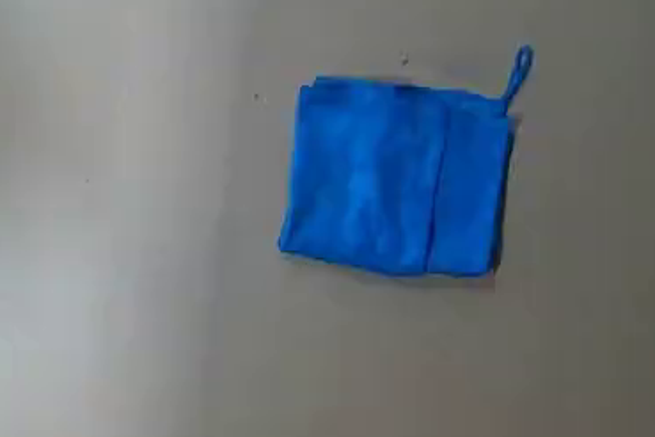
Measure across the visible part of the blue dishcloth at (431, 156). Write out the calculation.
Real size ~ 17.3 cm
Edge pixels: (295, 138), (506, 167)
Apparent size = sqrt((506 - 295)**2 + (167 - 138)**2) = 213 px
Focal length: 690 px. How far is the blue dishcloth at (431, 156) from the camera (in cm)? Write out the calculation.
Depth = focal length * real size / apparent size = 690 * 17.3 / 213 = 56.0 cm
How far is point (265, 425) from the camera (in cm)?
59.5
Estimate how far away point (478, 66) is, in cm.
55.0
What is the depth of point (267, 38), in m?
0.550
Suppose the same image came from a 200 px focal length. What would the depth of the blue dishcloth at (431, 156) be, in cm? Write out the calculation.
Depth = focal length * real size / apparent size = 200 * 17.3 / 213 = 16.2 cm
